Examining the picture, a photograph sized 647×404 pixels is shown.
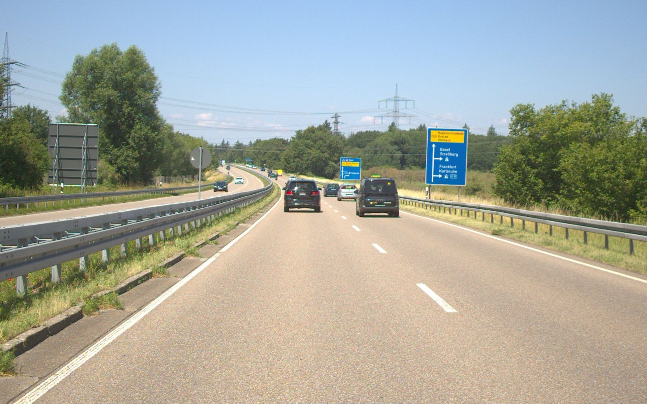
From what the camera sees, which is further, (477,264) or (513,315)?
(477,264)

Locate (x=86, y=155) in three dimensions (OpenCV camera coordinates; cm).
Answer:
(-1583, -288, 7788)

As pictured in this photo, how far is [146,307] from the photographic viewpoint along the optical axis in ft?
47.4

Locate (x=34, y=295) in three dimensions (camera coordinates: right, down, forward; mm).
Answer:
(-3521, 1191, 14184)

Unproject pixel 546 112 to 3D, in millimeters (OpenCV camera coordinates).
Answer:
(10832, -4106, 55660)

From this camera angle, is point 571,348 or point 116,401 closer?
point 116,401

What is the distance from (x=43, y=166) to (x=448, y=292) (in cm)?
5852

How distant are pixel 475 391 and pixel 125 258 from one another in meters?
13.1

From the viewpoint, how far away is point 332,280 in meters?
18.4

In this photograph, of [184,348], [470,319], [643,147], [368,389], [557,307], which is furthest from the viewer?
[643,147]

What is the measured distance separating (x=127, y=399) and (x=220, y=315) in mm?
5234

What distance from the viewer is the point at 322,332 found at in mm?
11972

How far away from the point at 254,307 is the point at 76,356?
4.36 metres

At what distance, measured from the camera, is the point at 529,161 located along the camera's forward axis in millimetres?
54359

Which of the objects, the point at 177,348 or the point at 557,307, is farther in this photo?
the point at 557,307

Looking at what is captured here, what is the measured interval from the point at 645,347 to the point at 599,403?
313cm

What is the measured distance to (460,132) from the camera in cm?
7147

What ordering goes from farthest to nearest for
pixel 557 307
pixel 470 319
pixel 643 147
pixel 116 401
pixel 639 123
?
pixel 639 123 > pixel 643 147 > pixel 557 307 > pixel 470 319 > pixel 116 401

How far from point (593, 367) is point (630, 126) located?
148 ft

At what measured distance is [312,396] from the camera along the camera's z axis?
27.2ft

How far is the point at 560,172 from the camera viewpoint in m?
54.7

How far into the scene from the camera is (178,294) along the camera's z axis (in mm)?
16075

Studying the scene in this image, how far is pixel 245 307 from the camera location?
47.2 feet
